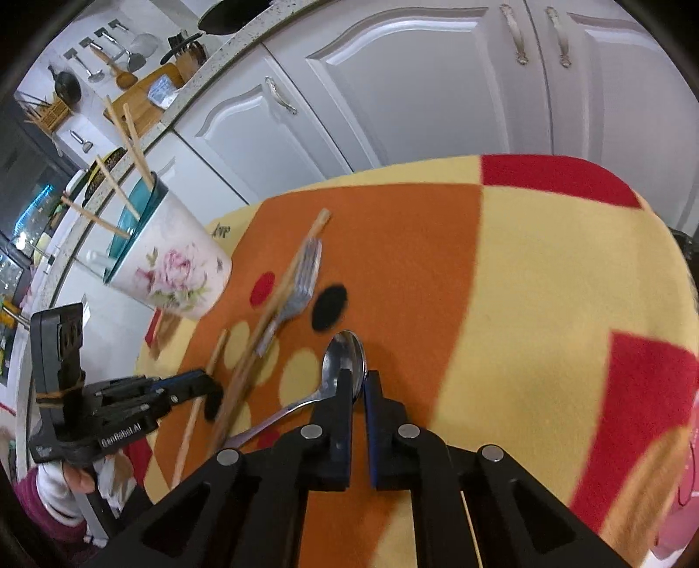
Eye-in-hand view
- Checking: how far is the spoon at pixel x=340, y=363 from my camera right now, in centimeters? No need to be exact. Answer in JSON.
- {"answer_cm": 13}
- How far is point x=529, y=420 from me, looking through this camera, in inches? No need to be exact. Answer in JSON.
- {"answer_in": 4}
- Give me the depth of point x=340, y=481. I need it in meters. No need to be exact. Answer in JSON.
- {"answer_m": 0.07}
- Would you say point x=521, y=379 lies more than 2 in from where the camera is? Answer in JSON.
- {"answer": true}
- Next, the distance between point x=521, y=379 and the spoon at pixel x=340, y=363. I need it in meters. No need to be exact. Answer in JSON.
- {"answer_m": 0.09}
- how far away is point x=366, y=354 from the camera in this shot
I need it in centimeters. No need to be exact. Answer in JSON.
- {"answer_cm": 15}
